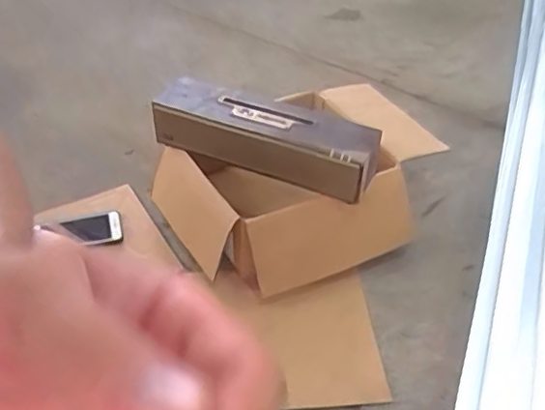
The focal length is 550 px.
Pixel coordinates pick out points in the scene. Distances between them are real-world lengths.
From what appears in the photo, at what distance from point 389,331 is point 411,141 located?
376 mm

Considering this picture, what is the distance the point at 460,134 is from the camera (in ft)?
4.184

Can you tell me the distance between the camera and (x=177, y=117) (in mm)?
964

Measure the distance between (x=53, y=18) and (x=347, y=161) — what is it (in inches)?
54.76

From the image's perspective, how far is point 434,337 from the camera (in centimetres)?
85.1

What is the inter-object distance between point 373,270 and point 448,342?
0.171 meters

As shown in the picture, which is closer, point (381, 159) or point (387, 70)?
point (381, 159)

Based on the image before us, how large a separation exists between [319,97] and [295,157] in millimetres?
301

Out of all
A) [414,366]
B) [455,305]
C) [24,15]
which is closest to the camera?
[414,366]

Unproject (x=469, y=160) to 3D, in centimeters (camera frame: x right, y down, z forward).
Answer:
(43.1, -9.9, 120.9)

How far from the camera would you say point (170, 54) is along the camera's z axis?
165.1cm

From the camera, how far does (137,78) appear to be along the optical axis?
1.500m

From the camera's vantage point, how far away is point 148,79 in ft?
4.915

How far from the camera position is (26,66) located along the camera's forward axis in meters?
1.699

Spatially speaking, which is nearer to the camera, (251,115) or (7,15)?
(251,115)

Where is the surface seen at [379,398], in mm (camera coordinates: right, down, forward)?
(148, 269, 765)

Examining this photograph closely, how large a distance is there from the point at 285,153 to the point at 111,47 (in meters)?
0.984

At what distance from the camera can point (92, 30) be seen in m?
1.787

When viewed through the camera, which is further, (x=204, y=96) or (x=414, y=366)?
(x=204, y=96)

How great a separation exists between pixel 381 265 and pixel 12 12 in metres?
1.591

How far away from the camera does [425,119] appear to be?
4.372 feet

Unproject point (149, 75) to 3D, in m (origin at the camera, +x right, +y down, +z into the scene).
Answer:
(-0.338, -0.353, 1.510)

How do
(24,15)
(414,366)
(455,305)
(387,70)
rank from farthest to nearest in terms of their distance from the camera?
(24,15), (387,70), (455,305), (414,366)
